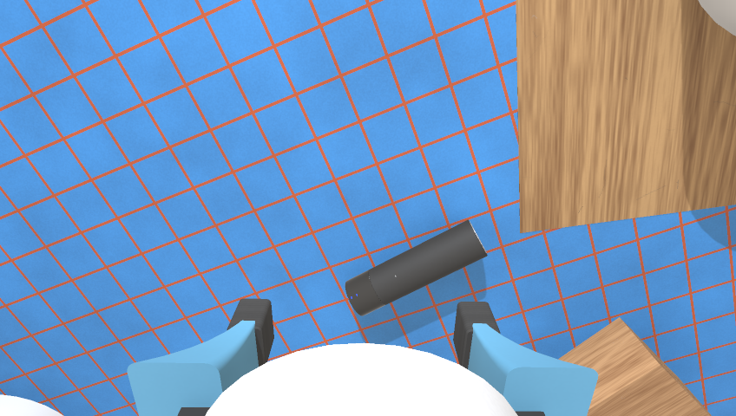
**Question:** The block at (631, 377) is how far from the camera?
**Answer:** 20.1 centimeters

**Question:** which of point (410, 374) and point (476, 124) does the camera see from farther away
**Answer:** Point (476, 124)

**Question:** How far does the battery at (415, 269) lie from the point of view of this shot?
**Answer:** 19.6 centimeters

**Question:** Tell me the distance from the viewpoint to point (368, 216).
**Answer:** 20.5 centimeters

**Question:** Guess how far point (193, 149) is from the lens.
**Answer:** 19.2 centimeters

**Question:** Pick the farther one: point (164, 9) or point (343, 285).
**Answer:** Point (343, 285)

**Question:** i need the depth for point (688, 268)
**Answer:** 21.6 centimeters

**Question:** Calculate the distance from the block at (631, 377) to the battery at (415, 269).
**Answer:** 11.1 centimeters

